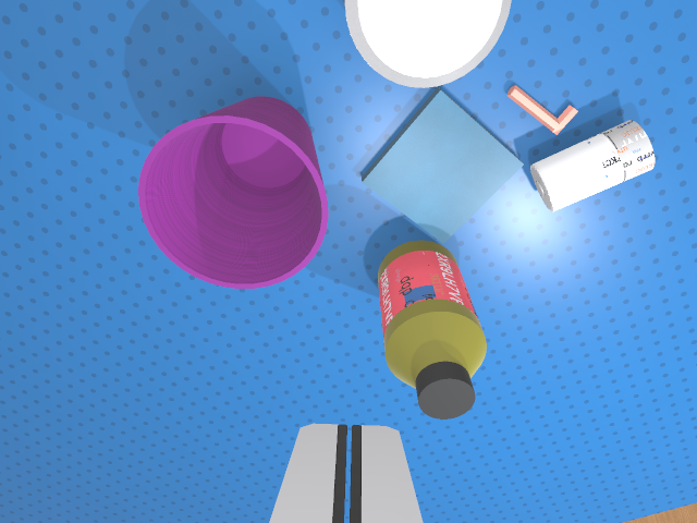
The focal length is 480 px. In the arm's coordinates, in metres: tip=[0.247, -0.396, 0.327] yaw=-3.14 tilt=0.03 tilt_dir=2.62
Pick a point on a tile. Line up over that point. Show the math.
Tile: pixel (441, 167)
Spot straight below the gripper: (348, 132)
Offset right in the image ~ 0.059 m
Offset up in the image ~ -0.018 m
Image right, in the arm's axes = (cos(yaw), sin(yaw)) = (cos(-3.14), sin(-3.14)) = (-1.000, -0.002)
Image up, in the arm's axes = (-sin(yaw), cos(yaw)) = (0.002, -1.000)
Move = offset right * image right + offset up * image up = 0.059 * (-1.000, -0.002) + (-0.018) * (0.002, -1.000) = (-0.059, 0.018) m
New position = tip + move = (0.247, -0.396) + (-0.059, 0.018) = (0.188, -0.378) m
Distance to move = sqrt((-0.059)**2 + 0.018**2) = 0.062 m
Lined up before moving (within 0.02 m)? 0.062 >= 0.02, so no
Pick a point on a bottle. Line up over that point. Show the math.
Bottle: pixel (430, 327)
Spot straight below the gripper: (348, 132)
Offset right in the image ~ 0.047 m
Offset up in the image ~ -0.082 m
Image right, in the arm's axes = (cos(yaw), sin(yaw)) = (cos(-3.14), sin(-3.14)) = (-1.000, -0.002)
Image up, in the arm's axes = (-sin(yaw), cos(yaw)) = (0.002, -1.000)
Move = offset right * image right + offset up * image up = 0.047 * (-1.000, -0.002) + (-0.082) * (0.002, -1.000) = (-0.047, 0.082) m
New position = tip + move = (0.247, -0.396) + (-0.047, 0.082) = (0.200, -0.314) m
Distance to move = sqrt((-0.047)**2 + 0.082**2) = 0.095 m
Lined up before moving (within 0.02 m)? 0.095 >= 0.02, so no
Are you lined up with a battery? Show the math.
Battery: pixel (594, 165)
Spot straight below the gripper: (348, 132)
Offset right in the image ~ 0.144 m
Offset up in the image ~ -0.007 m
Image right, in the arm's axes = (cos(yaw), sin(yaw)) = (cos(-3.14), sin(-3.14)) = (-1.000, -0.002)
Image up, in the arm's axes = (-sin(yaw), cos(yaw)) = (0.002, -1.000)
Move = offset right * image right + offset up * image up = 0.144 * (-1.000, -0.002) + (-0.007) * (0.002, -1.000) = (-0.144, 0.007) m
New position = tip + move = (0.247, -0.396) + (-0.144, 0.007) = (0.103, -0.389) m
Distance to move = sqrt((-0.144)**2 + 0.007**2) = 0.144 m
Lined up (within 0.02 m)? 0.144 >= 0.02, so no
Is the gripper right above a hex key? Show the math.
Hex key: pixel (541, 111)
Spot straight below the gripper: (348, 132)
Offset right in the image ~ 0.116 m
Offset up in the image ~ 0.017 m
Image right, in the arm's axes = (cos(yaw), sin(yaw)) = (cos(-3.14), sin(-3.14)) = (-1.000, -0.002)
Image up, in the arm's axes = (-sin(yaw), cos(yaw)) = (0.002, -1.000)
Move = offset right * image right + offset up * image up = 0.116 * (-1.000, -0.002) + 0.017 * (0.002, -1.000) = (-0.116, -0.017) m
New position = tip + move = (0.247, -0.396) + (-0.116, -0.017) = (0.131, -0.413) m
Distance to move = sqrt((-0.116)**2 + (-0.017)**2) = 0.117 m
Lined up (within 0.02 m)? 0.117 >= 0.02, so no
